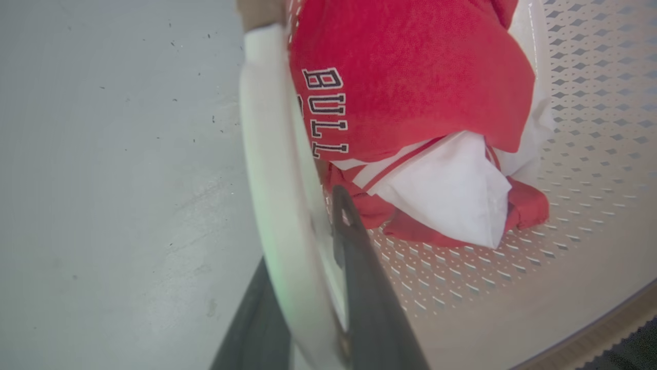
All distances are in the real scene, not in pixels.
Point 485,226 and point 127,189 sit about eleven inches from each other.
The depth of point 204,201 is nine inches.
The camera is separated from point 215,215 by nine inches.
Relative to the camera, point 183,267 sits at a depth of nine inches.
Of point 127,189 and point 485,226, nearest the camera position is point 485,226.
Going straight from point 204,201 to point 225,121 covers three inches.
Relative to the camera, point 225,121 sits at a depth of eight inches.
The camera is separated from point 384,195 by seven inches.
